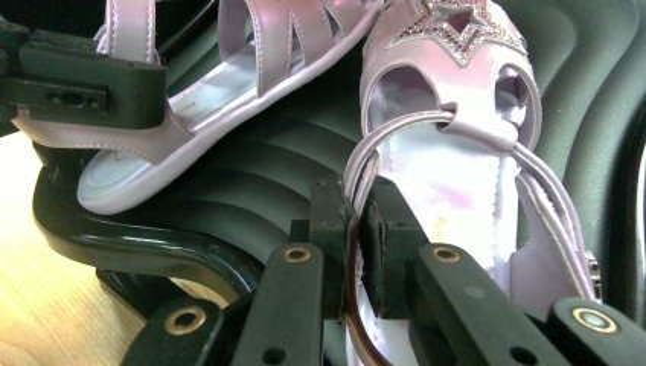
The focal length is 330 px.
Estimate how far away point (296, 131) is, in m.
0.17
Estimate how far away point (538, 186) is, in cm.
9.0
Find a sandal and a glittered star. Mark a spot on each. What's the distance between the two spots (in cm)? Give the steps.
Sandal: at (447, 78), depth ≈ 9.4 cm
Glittered star: at (454, 22), depth ≈ 10.8 cm
Offset in the image plane ≈ 2.5 cm
Depth offset = 10.8 - 9.4 = 1.4 cm
Distance = sqrt(offset in the image plane^2 + depth offset^2) = sqrt(2.5^2 + 1.4^2) = 2.9 cm
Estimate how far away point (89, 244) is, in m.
0.15
